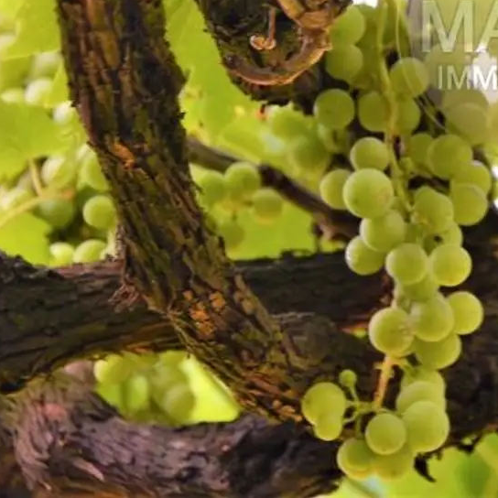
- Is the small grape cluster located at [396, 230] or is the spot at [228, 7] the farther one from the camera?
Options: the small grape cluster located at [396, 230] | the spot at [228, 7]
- the small grape cluster located at [396, 230]
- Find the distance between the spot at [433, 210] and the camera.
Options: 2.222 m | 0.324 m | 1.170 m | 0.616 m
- 0.616 m
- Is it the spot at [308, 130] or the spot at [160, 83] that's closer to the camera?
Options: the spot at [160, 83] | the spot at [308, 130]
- the spot at [160, 83]
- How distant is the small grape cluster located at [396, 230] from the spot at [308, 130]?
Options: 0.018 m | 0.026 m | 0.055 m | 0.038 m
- 0.055 m
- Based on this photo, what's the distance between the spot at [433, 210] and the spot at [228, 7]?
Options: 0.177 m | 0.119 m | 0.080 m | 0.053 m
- 0.119 m
